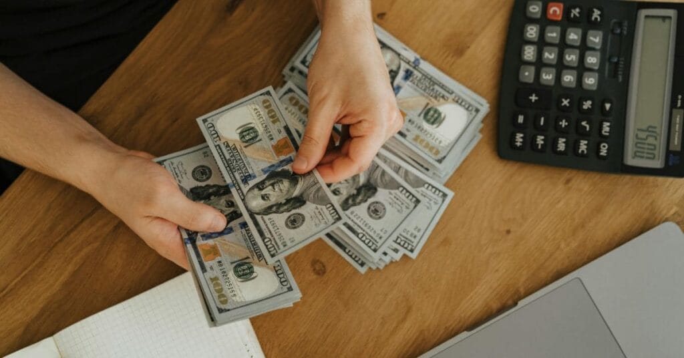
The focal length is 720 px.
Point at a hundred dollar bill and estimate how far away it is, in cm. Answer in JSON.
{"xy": [422, 100], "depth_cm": 66.1}
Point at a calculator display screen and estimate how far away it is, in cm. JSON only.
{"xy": [651, 94], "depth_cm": 64.1}
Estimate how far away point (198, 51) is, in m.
0.648
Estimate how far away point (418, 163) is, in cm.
65.7
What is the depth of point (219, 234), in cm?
60.9
